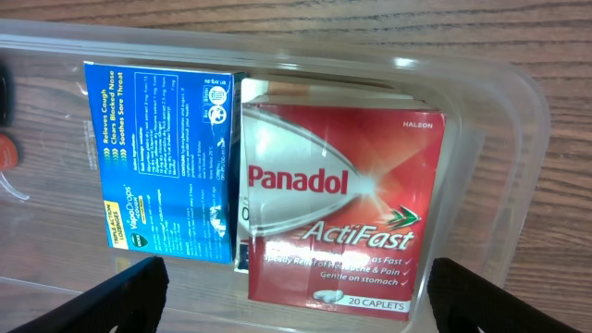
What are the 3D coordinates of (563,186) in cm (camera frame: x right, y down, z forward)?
(15.7, 1.2, 17.2)

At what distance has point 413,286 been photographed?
0.12m

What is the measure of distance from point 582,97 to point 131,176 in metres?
0.25

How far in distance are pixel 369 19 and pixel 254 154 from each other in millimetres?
106

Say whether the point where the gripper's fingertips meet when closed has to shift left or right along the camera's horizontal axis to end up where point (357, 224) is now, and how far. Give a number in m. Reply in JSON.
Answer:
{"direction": "right", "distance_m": 0.025}

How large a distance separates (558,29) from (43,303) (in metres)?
0.42

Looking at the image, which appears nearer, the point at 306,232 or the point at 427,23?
the point at 306,232

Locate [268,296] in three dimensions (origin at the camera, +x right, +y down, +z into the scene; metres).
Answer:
(-0.011, 0.058, 0.131)

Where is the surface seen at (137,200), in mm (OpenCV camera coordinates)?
(-90, 20, 173)

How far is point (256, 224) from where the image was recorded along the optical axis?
121 millimetres

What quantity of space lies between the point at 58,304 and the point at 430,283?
311mm

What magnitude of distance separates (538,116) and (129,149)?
8.91 inches

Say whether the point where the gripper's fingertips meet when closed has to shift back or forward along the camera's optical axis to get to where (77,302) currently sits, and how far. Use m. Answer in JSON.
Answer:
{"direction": "back", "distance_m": 0.031}

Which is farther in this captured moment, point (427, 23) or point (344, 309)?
point (427, 23)

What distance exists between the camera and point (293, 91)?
0.444 ft

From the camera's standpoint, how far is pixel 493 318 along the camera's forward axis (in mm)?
65

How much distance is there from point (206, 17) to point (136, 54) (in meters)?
0.05

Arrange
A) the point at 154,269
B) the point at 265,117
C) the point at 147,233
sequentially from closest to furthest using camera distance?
the point at 154,269, the point at 265,117, the point at 147,233

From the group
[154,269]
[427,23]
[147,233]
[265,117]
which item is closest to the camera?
[154,269]

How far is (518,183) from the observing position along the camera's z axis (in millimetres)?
176

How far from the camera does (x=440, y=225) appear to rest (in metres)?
0.19

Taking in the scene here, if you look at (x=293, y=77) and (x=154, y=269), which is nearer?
(x=154, y=269)

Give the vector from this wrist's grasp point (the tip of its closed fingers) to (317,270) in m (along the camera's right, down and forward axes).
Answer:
(0.010, 0.008, 0.028)

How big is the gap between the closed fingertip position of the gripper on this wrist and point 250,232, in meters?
0.03

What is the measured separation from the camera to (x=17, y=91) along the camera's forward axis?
206 mm

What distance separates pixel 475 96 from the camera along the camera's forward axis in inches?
6.52

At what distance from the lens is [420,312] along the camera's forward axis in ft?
0.69
